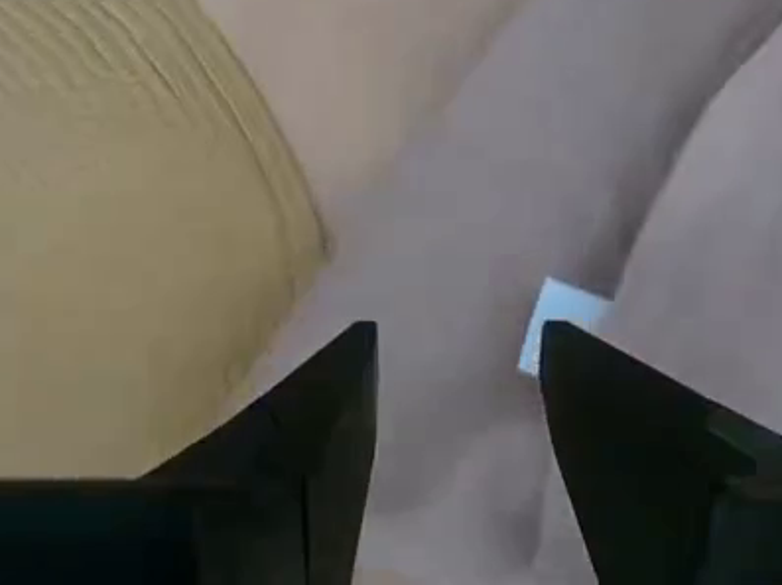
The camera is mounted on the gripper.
aligned with the napkin at (710, 132) within 1 inch? Yes or no?
no
How far in the gripper's pointing direction does the placemat at (2, 152) lie beyond the fingertips, in inches?
2.7
how much left or right till im lined up with the placemat at (2, 152)
Give it in inches.
4.6 left
